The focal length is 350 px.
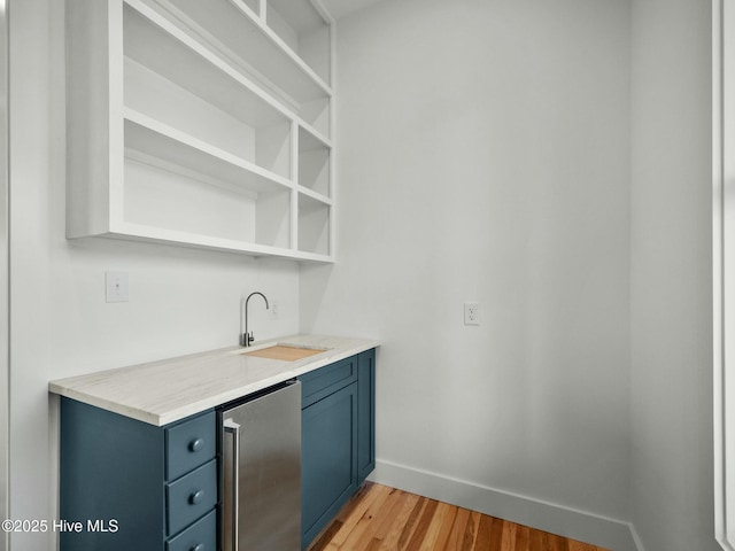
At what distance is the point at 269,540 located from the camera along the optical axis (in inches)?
48.4

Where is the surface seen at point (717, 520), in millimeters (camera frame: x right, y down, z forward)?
(945, 662, 950)

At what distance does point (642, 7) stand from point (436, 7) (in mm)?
1027

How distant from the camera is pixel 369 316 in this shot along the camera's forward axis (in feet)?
7.18

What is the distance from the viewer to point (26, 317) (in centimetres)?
113

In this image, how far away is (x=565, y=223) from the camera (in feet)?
5.64

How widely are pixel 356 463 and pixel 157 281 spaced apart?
1371mm

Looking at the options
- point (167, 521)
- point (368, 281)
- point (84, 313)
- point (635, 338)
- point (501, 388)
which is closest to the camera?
point (167, 521)

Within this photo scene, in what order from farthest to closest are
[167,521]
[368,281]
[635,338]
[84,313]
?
[368,281] > [635,338] > [84,313] > [167,521]

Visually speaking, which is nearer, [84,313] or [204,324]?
[84,313]

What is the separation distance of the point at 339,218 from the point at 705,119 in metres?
1.72

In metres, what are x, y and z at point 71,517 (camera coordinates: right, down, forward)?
(-0.98, 0.80, 1.17)

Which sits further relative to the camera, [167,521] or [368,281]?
[368,281]

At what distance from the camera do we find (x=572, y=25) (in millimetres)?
1725

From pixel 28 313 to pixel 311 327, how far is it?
57.1 inches

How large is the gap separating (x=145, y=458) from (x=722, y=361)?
160 cm

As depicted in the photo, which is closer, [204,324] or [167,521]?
[167,521]

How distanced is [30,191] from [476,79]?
203cm

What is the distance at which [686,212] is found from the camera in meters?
1.15

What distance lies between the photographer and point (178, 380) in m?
1.24

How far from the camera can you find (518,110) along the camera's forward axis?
1.83 metres

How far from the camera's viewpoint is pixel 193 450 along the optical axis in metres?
1.01

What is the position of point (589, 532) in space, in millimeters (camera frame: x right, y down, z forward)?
(1042, 1204, 1649)
